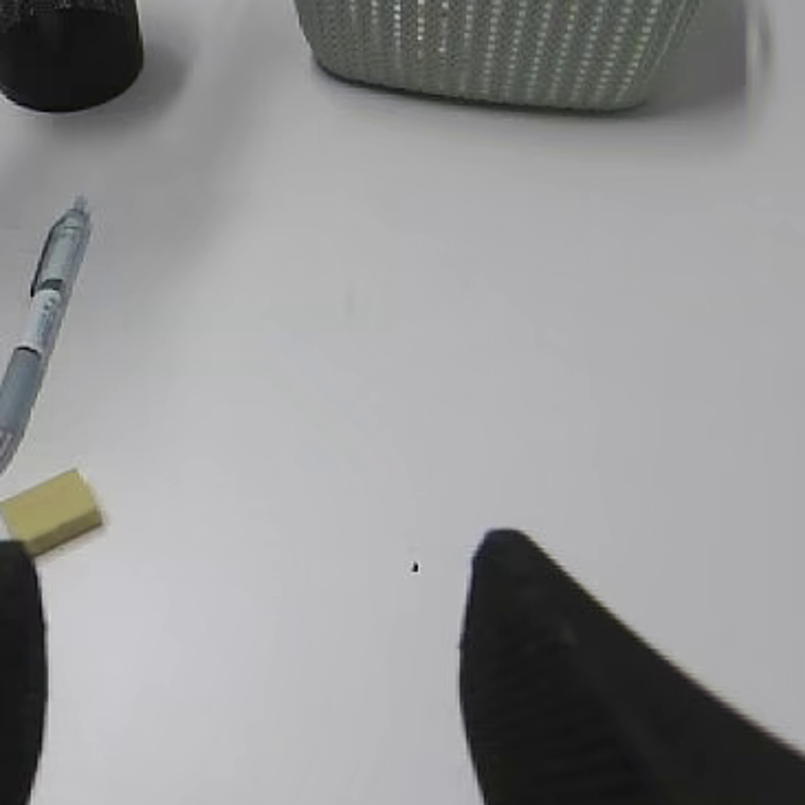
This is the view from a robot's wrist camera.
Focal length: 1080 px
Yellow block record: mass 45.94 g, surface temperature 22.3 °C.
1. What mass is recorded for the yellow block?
45.94 g
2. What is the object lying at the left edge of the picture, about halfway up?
It is a click-top pen or mechanical pencil.
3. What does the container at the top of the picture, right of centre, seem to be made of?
It seems to be made of moulded plastic.
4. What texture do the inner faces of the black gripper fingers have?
Ridged, with fine parallel lines
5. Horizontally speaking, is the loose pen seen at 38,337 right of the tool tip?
Nope.
